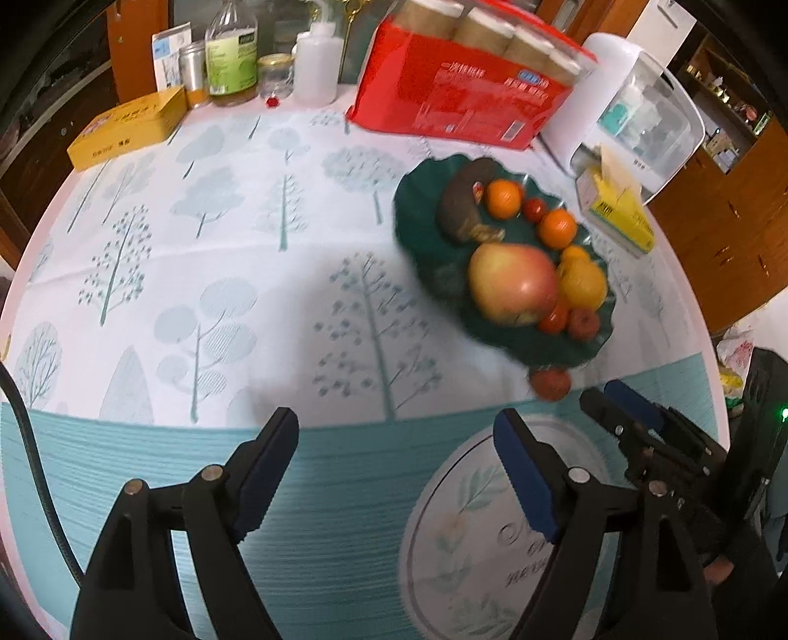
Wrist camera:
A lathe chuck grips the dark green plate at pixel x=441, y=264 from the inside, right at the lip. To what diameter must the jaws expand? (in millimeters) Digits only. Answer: 220
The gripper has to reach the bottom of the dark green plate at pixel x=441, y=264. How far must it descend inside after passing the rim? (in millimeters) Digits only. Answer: 20
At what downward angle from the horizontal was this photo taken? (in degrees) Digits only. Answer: 61
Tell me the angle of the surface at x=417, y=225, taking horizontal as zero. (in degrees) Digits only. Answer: 26
